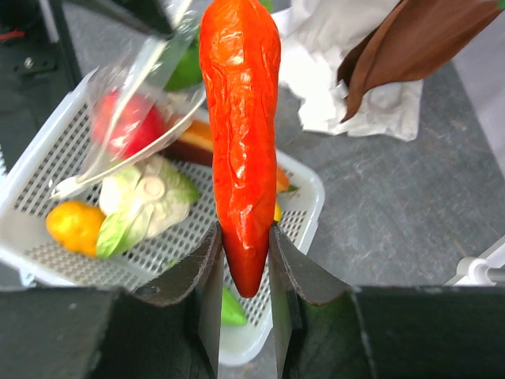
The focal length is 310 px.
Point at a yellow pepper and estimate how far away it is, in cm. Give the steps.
Position in the image: (74, 223)
Opposite edges: (46, 217), (98, 232)
Size in pixels = sqrt((98 - 46)**2 + (232 - 217)**2) = 54 px
True size ~ 6.6 cm
Distance = focal length * true size / size in pixels = 310 * 6.6 / 54 = 37.9 cm
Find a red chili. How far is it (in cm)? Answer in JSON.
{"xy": [239, 33], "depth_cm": 14.4}
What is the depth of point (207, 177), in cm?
49.2
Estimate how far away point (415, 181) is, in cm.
56.7
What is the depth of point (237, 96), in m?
0.14
